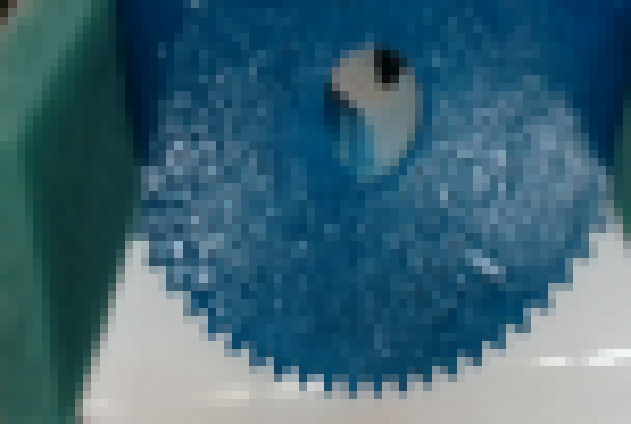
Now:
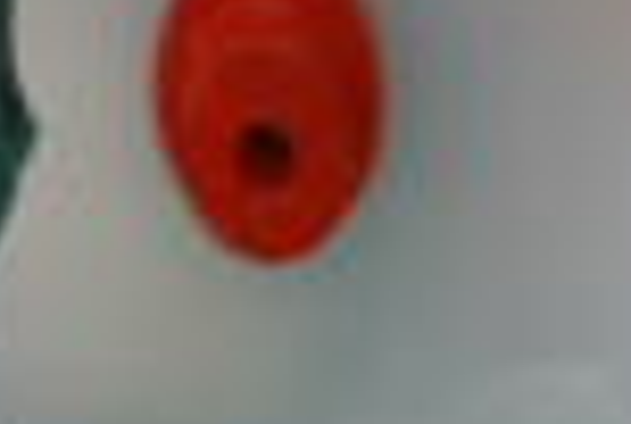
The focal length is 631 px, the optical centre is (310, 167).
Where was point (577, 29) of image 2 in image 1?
out of view
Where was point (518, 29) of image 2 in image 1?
out of view
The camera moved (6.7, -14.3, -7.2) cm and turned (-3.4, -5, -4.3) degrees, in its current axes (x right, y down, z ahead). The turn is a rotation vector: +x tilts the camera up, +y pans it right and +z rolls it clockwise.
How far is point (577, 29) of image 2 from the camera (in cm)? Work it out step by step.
Same point in image 1: out of view, so can't triangulate
Depth by eye ≈ 27.7 cm
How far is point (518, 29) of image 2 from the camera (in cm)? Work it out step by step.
Same point in image 1: out of view, so can't triangulate
Depth by eye ≈ 27.8 cm
